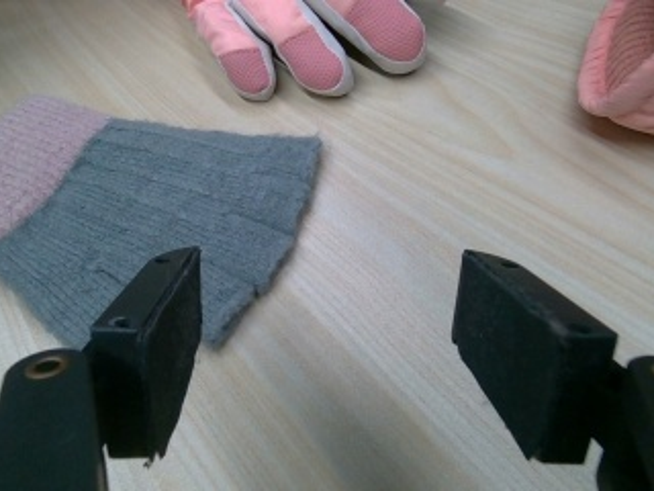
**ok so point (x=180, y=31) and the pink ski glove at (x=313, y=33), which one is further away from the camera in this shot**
point (x=180, y=31)

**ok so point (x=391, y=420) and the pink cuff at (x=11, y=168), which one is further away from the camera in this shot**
pink cuff at (x=11, y=168)

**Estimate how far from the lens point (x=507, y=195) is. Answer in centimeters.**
17.4

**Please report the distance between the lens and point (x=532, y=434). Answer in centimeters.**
7.6

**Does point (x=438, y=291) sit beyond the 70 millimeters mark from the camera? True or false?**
true

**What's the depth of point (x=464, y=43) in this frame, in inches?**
8.9

